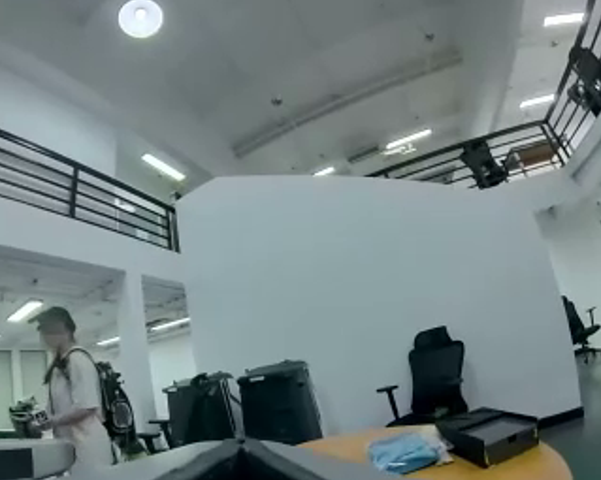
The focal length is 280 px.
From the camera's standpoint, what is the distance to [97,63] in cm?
323.6

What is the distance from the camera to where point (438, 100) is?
6.315 m

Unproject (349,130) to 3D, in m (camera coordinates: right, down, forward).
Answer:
(1.164, -2.553, 6.703)

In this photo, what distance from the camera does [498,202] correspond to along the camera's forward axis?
248.8 cm

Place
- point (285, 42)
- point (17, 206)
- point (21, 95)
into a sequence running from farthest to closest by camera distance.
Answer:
1. point (285, 42)
2. point (21, 95)
3. point (17, 206)

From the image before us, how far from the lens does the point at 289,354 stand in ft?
8.514

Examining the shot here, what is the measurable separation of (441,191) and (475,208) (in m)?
0.346

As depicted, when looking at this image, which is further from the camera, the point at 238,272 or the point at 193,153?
the point at 193,153

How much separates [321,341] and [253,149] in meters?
4.954

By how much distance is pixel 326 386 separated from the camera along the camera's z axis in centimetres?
239.6

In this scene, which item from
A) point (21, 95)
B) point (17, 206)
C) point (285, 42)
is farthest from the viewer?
point (285, 42)

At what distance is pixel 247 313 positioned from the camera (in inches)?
112.85

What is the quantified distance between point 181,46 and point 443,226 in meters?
4.519

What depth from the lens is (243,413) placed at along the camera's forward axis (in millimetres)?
1915

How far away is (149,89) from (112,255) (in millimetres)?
3197

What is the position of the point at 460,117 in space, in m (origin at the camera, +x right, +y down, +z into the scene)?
(4.088, -3.194, 6.940)

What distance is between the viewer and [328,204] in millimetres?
2979

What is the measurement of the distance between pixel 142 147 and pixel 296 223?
374.2cm

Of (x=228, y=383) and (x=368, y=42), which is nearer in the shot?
(x=228, y=383)

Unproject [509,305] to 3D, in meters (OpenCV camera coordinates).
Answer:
(1.809, 0.484, 2.186)

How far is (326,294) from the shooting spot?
2.684 m

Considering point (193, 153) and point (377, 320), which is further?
point (193, 153)

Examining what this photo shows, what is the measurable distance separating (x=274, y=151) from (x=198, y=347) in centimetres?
506.9
